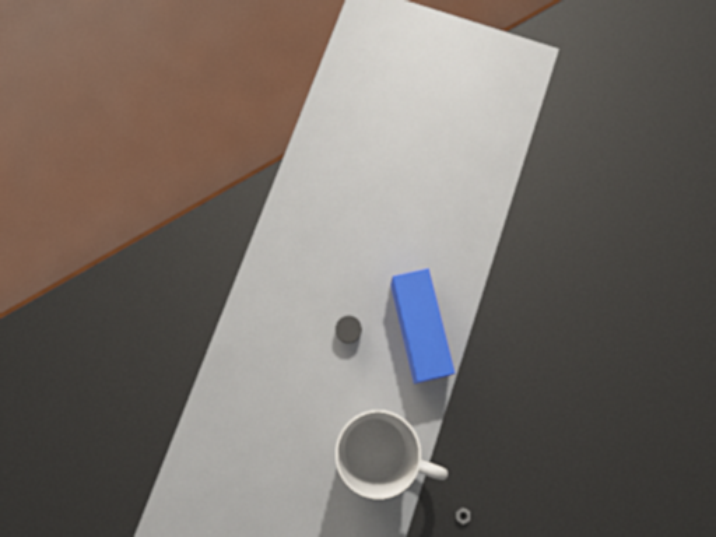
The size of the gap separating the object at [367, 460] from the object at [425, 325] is 41 millimeters.
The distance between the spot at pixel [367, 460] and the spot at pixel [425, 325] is 148 millimeters.
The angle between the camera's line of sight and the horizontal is 78 deg.
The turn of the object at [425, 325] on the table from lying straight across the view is 77 deg.
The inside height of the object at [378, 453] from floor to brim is 83 millimeters.
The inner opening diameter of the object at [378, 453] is 72 millimeters.
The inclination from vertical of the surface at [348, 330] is 90 deg.
